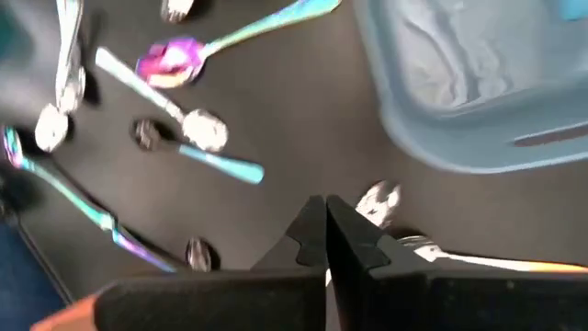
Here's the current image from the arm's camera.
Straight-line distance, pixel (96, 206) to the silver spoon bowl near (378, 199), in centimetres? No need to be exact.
35 centimetres
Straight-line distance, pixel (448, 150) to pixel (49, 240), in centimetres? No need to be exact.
51 centimetres
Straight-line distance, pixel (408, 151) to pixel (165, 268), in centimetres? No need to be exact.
31 centimetres
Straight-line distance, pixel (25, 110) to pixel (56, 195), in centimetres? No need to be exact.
11 centimetres
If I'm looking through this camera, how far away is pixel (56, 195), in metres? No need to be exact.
0.39 metres
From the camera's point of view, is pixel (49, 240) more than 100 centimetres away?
No
